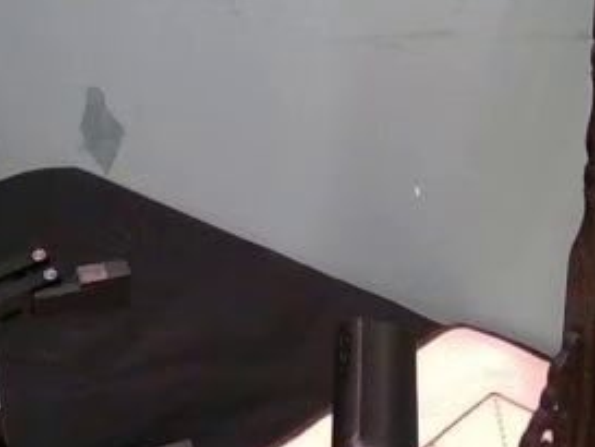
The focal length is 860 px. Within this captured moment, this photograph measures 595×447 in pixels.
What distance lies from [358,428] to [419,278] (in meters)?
0.353

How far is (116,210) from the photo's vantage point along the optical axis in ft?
2.228

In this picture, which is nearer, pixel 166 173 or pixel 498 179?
pixel 498 179

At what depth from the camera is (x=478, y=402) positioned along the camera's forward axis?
42.7 centimetres

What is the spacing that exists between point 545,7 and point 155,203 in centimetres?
38.2

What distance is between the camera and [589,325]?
29.4 centimetres

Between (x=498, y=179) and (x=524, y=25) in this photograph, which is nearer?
(x=524, y=25)

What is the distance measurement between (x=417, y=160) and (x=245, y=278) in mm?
151

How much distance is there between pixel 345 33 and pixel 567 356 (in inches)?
9.82

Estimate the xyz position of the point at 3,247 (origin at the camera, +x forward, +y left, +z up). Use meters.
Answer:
(0.645, 0.218, -0.018)

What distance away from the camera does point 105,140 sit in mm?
719

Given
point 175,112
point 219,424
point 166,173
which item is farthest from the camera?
point 166,173

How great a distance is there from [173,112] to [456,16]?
0.885ft

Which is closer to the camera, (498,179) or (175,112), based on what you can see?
(498,179)

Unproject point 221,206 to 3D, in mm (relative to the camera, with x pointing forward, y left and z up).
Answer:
(634, 55, 13)

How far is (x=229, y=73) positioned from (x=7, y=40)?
0.302m

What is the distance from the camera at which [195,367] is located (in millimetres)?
482

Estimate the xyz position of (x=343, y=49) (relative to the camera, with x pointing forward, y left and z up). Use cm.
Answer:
(48.8, -2.6, 9.9)

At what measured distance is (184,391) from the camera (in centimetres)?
46.4

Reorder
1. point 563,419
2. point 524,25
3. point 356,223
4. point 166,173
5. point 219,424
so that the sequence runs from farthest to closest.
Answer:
point 166,173
point 356,223
point 219,424
point 524,25
point 563,419

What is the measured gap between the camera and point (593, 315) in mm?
291

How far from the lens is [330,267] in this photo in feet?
1.862

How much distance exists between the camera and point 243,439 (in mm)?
424
